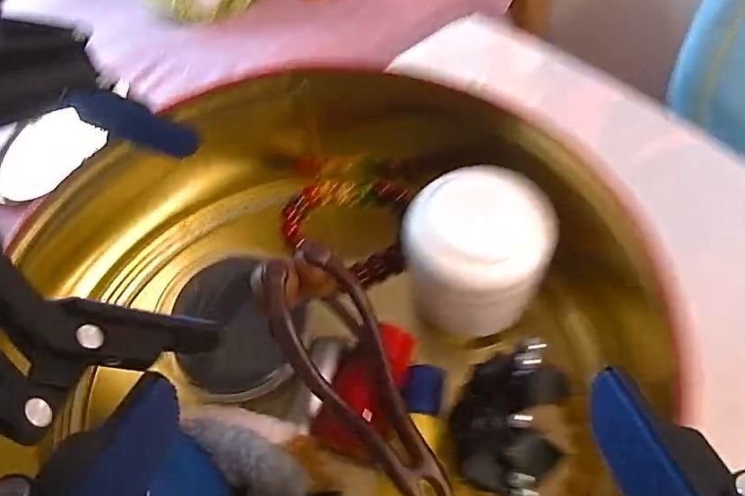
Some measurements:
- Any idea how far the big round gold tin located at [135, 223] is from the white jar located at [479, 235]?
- 17.5cm
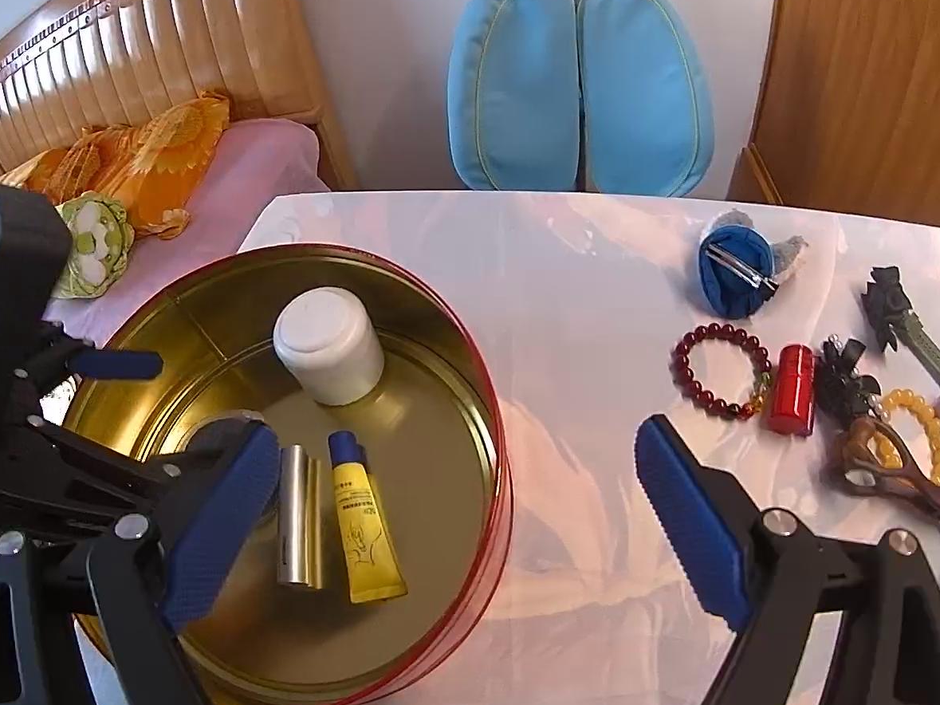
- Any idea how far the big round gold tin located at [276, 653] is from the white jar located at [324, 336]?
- 18.7cm
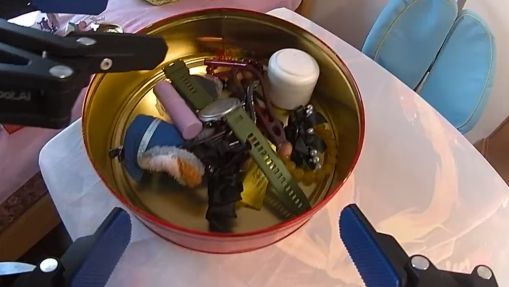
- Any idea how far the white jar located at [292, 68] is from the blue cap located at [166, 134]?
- 15.0cm
